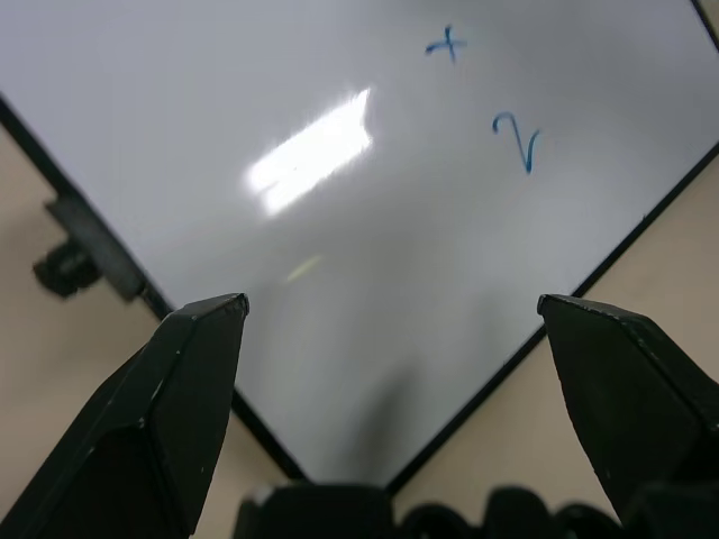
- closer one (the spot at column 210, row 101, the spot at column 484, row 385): The spot at column 210, row 101.
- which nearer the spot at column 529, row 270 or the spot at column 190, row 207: The spot at column 190, row 207.
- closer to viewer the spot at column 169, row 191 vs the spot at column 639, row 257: The spot at column 169, row 191.
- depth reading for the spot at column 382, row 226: 0.157 meters.
